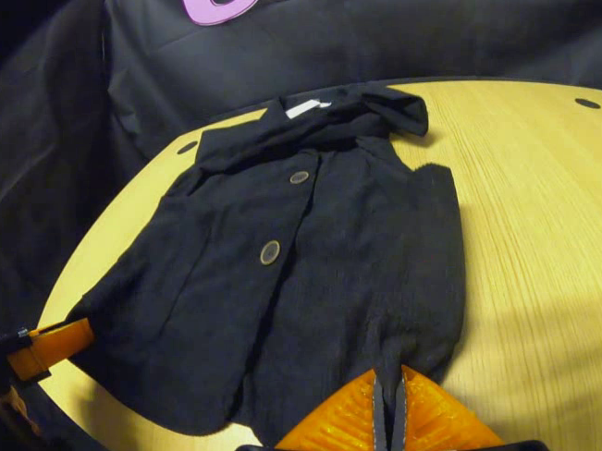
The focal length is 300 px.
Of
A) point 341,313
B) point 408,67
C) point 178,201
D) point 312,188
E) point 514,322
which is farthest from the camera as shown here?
point 408,67

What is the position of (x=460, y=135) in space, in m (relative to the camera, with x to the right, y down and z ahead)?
(0.188, -0.136, 0.330)

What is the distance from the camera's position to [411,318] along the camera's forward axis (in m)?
0.158

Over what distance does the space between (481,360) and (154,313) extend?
26.3 cm

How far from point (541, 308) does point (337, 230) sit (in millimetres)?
167

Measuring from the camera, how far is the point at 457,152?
30.0cm

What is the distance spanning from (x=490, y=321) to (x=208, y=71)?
997mm

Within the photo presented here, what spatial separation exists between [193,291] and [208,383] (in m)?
0.092

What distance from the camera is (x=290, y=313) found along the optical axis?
204 millimetres

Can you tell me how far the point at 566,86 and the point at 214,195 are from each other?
754mm

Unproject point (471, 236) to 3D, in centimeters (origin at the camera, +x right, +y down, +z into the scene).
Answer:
(12.6, 0.6, 20.3)

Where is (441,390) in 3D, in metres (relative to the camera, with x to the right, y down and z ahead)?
(0.056, 0.078, 0.099)

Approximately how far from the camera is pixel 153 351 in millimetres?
216

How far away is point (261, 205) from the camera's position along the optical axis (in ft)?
0.990

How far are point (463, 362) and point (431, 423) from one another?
0.073m

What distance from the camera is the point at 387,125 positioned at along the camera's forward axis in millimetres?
333

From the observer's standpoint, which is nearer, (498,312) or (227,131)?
(498,312)

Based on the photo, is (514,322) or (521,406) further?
(514,322)

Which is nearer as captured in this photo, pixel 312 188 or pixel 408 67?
pixel 312 188

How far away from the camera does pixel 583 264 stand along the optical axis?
14.6cm

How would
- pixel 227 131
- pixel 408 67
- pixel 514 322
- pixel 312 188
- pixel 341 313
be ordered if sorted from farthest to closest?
pixel 408 67 → pixel 227 131 → pixel 312 188 → pixel 341 313 → pixel 514 322

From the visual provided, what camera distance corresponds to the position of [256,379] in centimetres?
17.5

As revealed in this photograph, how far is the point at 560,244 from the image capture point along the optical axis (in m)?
0.166
